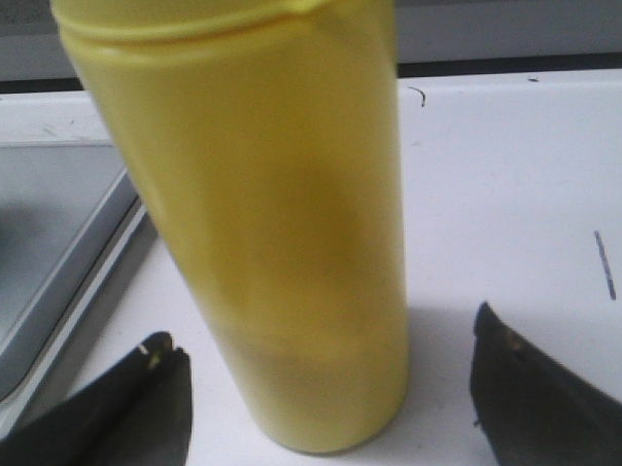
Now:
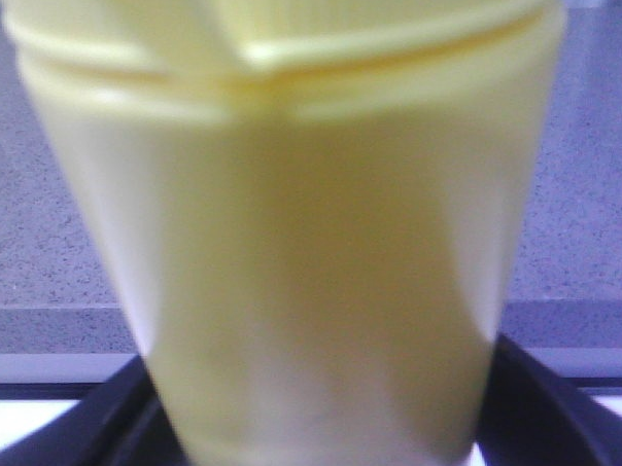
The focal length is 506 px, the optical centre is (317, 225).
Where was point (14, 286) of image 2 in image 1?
out of view
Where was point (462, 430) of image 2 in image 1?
on the gripper
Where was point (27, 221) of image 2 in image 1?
out of view
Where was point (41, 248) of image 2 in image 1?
out of view
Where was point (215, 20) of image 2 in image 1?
out of view
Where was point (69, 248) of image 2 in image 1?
out of view
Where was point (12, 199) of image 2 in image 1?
out of view
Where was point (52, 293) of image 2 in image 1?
out of view
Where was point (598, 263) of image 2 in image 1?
out of view
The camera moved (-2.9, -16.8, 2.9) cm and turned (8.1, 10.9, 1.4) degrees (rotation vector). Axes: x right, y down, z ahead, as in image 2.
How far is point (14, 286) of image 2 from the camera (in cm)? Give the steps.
Same point in image 1: out of view, so can't triangulate
Depth ≈ 30.8 cm
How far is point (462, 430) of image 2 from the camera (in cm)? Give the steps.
Same point in image 1: it moves with the camera, so can't triangulate
Depth ≈ 7.3 cm
